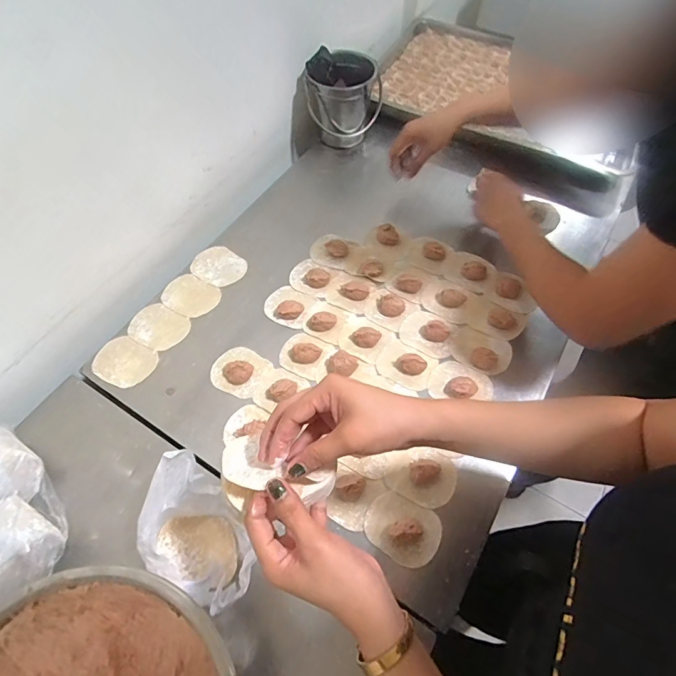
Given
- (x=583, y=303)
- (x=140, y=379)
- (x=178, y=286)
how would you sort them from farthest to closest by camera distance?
1. (x=178, y=286)
2. (x=140, y=379)
3. (x=583, y=303)

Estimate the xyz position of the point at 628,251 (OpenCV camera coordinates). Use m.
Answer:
(0.295, -0.088, 0.415)

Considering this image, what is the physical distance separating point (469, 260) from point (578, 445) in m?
0.435

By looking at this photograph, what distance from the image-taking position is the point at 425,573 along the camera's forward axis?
0.487 meters

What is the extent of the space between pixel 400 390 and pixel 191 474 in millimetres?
303

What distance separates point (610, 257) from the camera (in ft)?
1.420

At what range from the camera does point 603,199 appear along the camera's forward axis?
79.7cm

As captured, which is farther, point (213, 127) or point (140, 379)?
point (213, 127)

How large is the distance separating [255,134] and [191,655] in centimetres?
80.1

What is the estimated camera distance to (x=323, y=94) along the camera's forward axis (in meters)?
0.800

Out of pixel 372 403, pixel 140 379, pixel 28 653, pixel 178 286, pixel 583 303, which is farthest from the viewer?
pixel 178 286

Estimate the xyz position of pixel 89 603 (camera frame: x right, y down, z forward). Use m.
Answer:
(-0.233, 0.249, 0.383)

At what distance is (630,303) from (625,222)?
296mm

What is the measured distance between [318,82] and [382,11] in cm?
41.8

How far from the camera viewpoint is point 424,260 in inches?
28.19

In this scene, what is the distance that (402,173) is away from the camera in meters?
0.751

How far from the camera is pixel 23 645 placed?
35.9 cm

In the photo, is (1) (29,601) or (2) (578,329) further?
(2) (578,329)

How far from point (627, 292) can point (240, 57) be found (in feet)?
2.305

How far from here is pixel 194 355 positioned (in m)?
0.630

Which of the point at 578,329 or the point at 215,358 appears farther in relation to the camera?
the point at 215,358

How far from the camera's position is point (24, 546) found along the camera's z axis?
1.430 ft

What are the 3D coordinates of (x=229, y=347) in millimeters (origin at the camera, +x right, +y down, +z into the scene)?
(-171, 15, 642)
